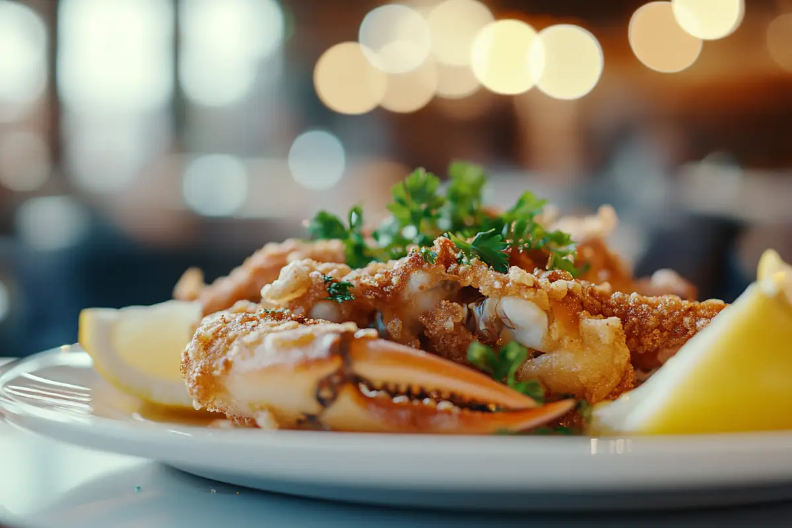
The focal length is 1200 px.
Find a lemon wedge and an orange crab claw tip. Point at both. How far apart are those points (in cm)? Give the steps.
Lemon wedge: pixel (142, 348), depth ~ 39.2 cm
Orange crab claw tip: pixel (431, 416), depth ~ 28.5 cm
Difference across the image ~ 9.2 cm
Depth difference = 39.2 - 28.5 = 10.7 cm
Total distance = sqrt(difference across the image**2 + depth difference**2) = sqrt(9.2**2 + 10.7**2) = 14.1 cm
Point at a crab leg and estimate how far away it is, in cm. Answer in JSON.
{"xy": [344, 381], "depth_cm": 28.6}
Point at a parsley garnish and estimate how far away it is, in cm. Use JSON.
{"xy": [448, 221], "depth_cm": 40.9}
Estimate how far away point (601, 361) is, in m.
0.316
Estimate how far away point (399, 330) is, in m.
0.334
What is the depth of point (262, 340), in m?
0.297
